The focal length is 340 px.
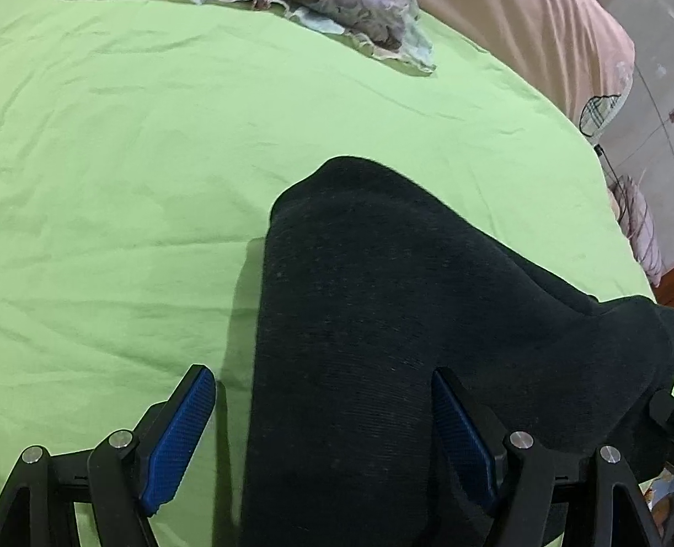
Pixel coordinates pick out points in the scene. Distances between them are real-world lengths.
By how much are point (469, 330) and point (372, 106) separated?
0.696 ft

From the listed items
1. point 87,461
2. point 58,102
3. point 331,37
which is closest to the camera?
point 87,461

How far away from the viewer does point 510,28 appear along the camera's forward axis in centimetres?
42.7

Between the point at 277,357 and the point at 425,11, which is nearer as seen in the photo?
the point at 277,357

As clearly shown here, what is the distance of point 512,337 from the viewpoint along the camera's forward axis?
5.19 inches

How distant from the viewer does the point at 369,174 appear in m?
0.128

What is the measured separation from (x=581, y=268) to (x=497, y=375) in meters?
0.272

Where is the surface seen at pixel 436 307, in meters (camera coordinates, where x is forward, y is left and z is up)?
(0.118, -0.036, -0.012)

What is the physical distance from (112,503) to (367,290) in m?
0.092

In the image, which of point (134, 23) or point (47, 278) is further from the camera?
point (134, 23)

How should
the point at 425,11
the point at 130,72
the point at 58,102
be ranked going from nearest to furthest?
the point at 58,102
the point at 130,72
the point at 425,11

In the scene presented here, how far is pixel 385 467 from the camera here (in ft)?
0.293

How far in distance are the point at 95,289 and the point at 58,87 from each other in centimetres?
13.8

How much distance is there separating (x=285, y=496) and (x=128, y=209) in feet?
0.414

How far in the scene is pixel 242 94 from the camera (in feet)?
0.629

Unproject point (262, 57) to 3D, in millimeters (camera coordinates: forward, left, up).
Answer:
(221, 55, 168)

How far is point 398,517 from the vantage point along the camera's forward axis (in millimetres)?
84

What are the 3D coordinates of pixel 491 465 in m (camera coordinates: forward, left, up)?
(0.065, -0.037, -0.045)

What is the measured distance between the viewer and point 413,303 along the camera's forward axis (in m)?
0.113

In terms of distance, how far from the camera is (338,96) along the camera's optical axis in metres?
0.242

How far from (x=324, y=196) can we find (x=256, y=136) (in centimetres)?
8.6

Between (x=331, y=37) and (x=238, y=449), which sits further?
(x=331, y=37)

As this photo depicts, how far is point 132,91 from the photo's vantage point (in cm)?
15.2
